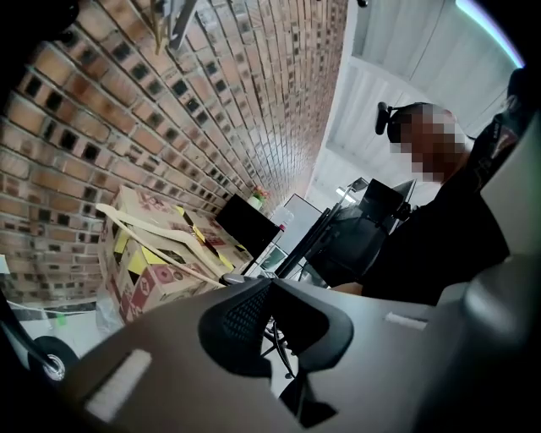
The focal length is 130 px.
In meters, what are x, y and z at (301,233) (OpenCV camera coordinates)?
(0.517, 0.283, 1.976)

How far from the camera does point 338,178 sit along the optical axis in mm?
2750

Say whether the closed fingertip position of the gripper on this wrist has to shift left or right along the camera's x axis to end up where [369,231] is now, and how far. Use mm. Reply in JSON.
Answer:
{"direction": "right", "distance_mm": 488}

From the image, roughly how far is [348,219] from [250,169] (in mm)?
766

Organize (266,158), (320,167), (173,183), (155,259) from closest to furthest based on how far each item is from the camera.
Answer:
1. (155,259)
2. (173,183)
3. (266,158)
4. (320,167)

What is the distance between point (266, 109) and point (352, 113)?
5.239ft

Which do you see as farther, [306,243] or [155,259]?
[306,243]

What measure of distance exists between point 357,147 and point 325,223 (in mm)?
1755

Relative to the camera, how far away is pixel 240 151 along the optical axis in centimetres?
63.8

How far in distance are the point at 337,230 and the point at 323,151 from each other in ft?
5.94

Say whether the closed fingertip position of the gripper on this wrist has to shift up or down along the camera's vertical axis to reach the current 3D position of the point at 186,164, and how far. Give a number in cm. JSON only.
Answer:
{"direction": "up", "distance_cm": 26.2}

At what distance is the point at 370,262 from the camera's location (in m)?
0.41

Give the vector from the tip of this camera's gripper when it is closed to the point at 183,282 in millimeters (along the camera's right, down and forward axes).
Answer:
(-189, 88, 115)

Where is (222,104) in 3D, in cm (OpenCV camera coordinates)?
(-17.5, -42.5, 37.6)

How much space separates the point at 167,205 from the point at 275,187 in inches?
43.06

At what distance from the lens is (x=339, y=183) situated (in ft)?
9.31

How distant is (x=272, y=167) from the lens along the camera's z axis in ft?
3.41

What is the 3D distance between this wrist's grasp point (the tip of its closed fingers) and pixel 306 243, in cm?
87.7

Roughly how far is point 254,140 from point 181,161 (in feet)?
1.36

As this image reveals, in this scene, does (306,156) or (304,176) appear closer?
(306,156)

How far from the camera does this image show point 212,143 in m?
0.47

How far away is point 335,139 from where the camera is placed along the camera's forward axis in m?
1.89

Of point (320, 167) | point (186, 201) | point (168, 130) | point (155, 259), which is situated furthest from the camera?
point (320, 167)

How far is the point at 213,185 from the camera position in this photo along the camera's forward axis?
2.130 ft

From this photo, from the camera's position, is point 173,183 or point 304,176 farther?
point 304,176

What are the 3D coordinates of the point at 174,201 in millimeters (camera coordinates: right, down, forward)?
(-429, -66, 501)

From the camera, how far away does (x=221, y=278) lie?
1.010 ft
